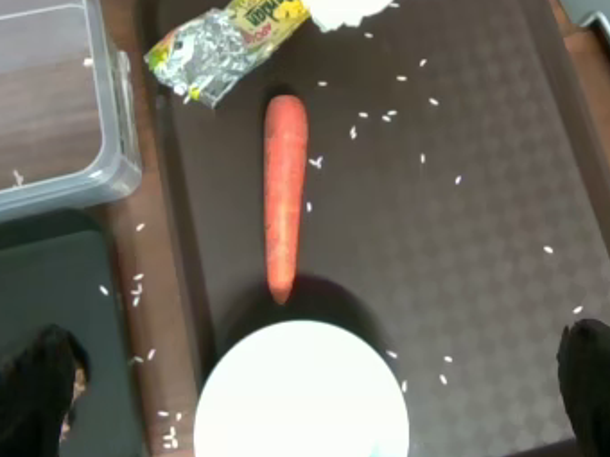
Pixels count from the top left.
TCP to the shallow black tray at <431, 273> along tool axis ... 244 millimeters
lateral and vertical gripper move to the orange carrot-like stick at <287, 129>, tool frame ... left by 20 millimeters; down by 89 millimeters
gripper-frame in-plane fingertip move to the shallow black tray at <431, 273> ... right by 76 millimeters; down by 178 millimeters
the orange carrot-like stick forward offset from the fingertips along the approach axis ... 281 millimeters
